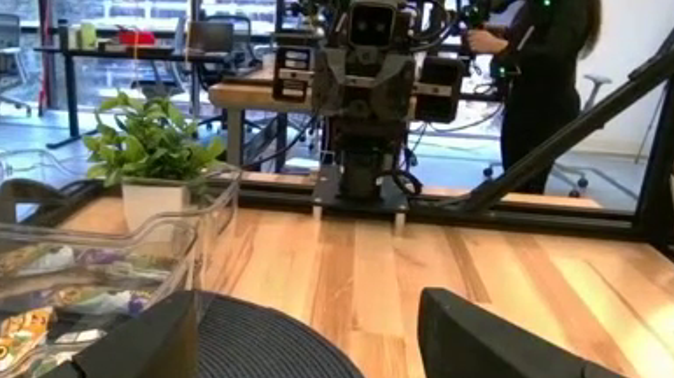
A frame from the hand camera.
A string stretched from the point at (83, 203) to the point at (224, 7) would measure 4.261 metres.
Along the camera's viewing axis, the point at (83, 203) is 0.703 metres out.
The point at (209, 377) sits 0.391 metres from the camera.
